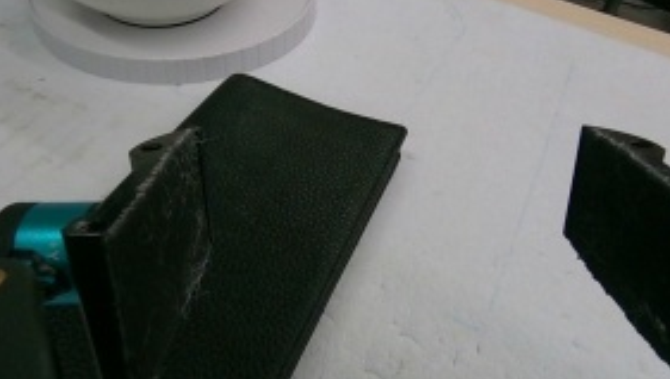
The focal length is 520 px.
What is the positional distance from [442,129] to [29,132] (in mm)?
197

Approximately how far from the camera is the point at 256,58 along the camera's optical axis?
11.18 inches

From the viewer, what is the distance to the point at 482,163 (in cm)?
25.0

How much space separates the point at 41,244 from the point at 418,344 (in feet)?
0.45

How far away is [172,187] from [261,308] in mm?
88

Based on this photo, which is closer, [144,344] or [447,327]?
[144,344]

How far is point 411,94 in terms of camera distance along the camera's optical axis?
11.11 inches

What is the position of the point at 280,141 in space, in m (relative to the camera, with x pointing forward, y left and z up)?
(0.226, 0.023, 0.021)

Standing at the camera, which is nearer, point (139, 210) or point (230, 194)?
point (139, 210)

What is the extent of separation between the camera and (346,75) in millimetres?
289

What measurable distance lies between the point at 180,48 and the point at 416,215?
0.495 feet

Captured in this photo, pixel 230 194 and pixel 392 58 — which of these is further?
pixel 392 58

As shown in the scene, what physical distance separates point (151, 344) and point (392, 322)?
12.1 centimetres

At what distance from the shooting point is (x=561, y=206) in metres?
0.23

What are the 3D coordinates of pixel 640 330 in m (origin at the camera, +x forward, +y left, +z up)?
(0.089, -0.054, -0.025)

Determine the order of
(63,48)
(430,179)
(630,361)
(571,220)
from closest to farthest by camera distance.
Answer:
(571,220)
(630,361)
(430,179)
(63,48)

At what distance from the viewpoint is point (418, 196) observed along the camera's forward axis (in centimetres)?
23.2

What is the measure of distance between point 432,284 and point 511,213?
5.6 centimetres

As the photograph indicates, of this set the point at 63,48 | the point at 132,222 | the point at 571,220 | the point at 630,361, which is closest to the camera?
the point at 132,222

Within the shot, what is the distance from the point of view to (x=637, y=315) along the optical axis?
0.296 feet

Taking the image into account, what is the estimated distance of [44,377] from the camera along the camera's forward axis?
53mm

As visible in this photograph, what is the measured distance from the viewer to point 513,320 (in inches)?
7.63

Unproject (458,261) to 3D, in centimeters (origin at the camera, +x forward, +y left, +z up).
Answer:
(21.0, -5.1, -2.9)
